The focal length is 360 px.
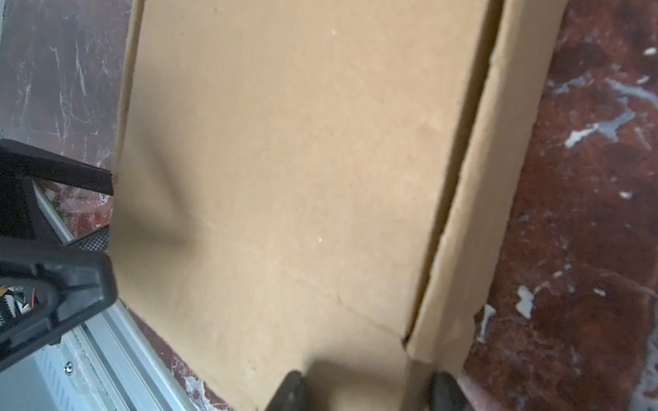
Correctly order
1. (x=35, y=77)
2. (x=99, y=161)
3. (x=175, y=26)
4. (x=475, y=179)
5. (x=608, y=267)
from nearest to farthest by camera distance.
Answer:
(x=475, y=179) → (x=608, y=267) → (x=175, y=26) → (x=99, y=161) → (x=35, y=77)

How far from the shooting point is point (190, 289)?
0.449 ft

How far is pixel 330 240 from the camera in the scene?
9.5 cm

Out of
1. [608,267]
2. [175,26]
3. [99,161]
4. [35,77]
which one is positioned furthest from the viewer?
[35,77]

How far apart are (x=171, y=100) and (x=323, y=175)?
0.257ft

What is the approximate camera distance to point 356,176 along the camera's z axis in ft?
0.29

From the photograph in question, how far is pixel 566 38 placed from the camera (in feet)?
0.33

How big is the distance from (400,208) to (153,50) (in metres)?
0.12

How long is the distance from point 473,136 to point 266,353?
8.2 centimetres

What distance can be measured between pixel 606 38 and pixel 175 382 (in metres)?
0.26

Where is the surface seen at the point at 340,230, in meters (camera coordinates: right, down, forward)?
(0.003, 0.006, 0.092)

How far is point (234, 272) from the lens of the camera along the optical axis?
120mm

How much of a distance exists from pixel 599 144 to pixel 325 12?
3.33 inches

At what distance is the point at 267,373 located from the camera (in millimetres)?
112

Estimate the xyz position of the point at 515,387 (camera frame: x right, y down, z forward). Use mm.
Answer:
(59, 53, 113)

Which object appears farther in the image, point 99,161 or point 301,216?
point 99,161

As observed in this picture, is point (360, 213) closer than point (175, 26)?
Yes

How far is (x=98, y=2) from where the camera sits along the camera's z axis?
0.989 feet

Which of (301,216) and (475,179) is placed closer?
(475,179)

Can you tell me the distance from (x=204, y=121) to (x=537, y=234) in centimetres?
11.4

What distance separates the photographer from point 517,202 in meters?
0.11

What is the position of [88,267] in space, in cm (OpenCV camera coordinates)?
(-6.7, 1.6, 11.2)

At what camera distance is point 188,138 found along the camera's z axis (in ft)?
0.44
